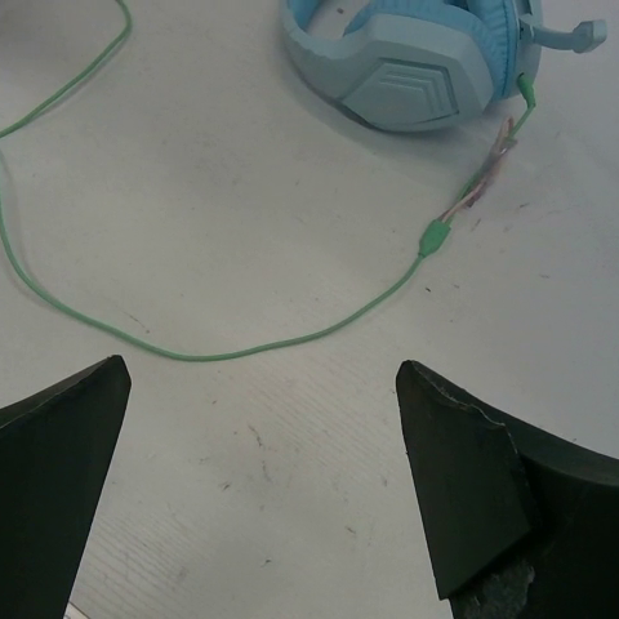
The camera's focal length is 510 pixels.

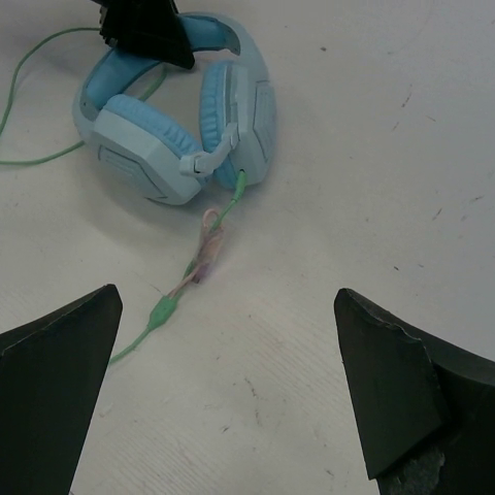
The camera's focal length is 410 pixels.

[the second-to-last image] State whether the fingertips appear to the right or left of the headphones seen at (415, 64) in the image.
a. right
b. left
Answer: b. left
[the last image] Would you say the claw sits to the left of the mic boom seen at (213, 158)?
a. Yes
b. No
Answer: b. No
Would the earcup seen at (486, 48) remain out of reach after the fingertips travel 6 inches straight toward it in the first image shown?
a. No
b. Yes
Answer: b. Yes
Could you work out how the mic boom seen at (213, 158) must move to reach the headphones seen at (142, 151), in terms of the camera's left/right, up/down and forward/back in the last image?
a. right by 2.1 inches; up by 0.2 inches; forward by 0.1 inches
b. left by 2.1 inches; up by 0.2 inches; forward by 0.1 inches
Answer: b. left by 2.1 inches; up by 0.2 inches; forward by 0.1 inches
